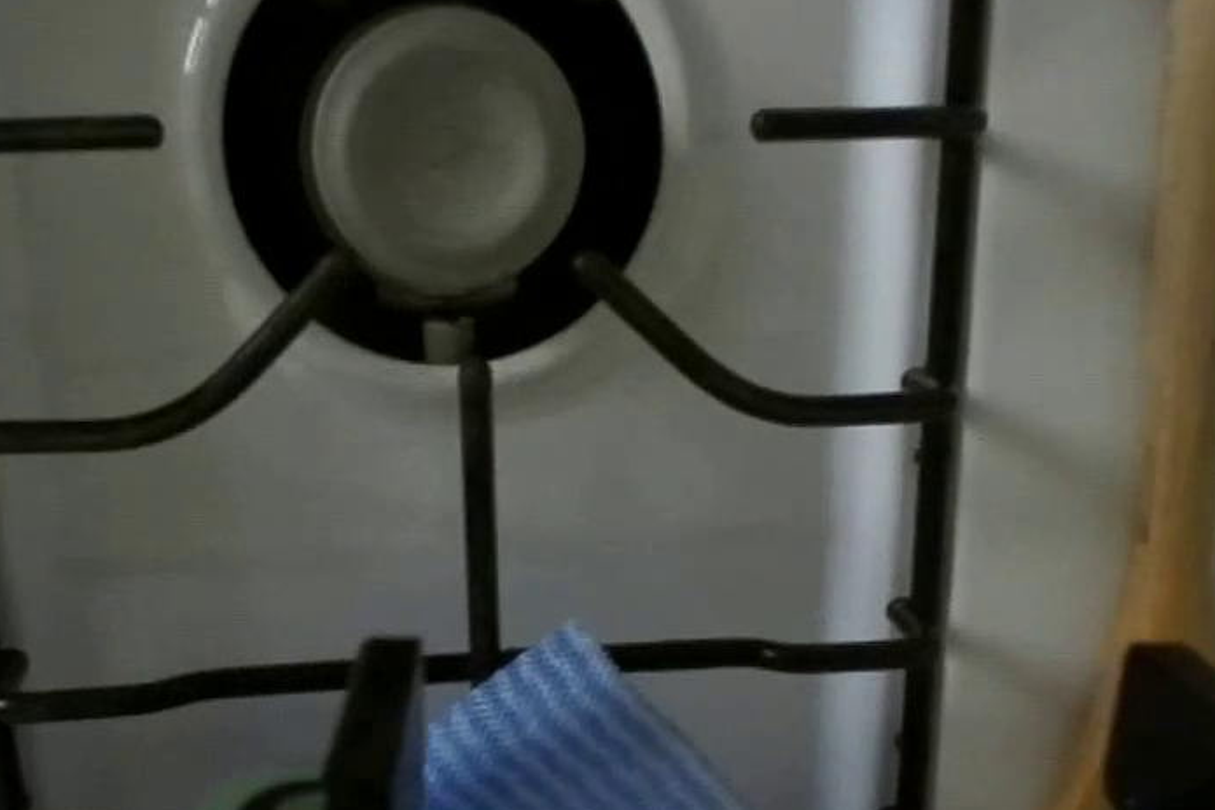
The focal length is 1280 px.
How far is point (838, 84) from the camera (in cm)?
30.1
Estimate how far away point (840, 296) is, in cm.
31.5
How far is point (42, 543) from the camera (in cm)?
31.4
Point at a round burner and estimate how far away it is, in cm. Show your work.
Pixel: (446, 105)
Endpoints: (222, 136), (661, 136)
Size in the image = 661 − 222 = 439 px
Physical size ≈ 10.1 cm
Depth = focal length × physical size ÷ size in the image = 1280 × 10.1 ÷ 439 = 29.4 cm
